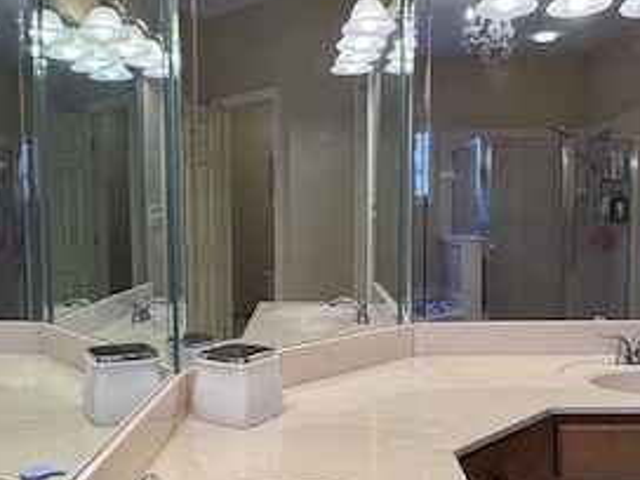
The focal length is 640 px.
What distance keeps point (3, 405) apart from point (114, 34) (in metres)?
0.82

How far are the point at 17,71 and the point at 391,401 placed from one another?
1.06 metres

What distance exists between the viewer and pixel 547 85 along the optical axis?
207 centimetres

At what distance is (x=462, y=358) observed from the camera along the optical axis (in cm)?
199

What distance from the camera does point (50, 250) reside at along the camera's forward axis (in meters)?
1.07

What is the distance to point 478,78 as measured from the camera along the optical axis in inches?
81.5

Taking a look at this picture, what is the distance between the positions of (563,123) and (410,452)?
1.32 metres

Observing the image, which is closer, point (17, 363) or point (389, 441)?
point (17, 363)

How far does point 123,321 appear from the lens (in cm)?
128

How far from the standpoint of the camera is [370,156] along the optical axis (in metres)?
1.96

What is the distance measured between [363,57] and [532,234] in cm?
78

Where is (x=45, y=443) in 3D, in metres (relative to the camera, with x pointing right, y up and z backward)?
(-0.38, -0.28, -0.85)

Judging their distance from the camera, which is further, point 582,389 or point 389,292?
point 389,292

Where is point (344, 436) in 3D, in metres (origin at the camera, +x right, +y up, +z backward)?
(0.05, -0.40, -1.28)

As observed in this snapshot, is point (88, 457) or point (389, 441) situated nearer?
point (88, 457)

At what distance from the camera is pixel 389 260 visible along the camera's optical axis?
6.65 feet

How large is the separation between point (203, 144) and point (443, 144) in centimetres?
87

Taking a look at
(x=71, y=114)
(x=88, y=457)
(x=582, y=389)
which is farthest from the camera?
(x=582, y=389)

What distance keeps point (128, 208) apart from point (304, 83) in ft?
2.35

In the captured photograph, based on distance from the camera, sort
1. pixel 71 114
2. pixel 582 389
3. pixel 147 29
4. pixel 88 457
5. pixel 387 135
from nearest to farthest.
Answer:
pixel 88 457 → pixel 71 114 → pixel 147 29 → pixel 582 389 → pixel 387 135

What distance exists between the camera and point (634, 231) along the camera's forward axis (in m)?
2.11

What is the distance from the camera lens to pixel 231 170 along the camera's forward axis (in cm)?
159

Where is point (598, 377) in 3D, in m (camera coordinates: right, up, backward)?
(0.77, -0.39, -1.83)
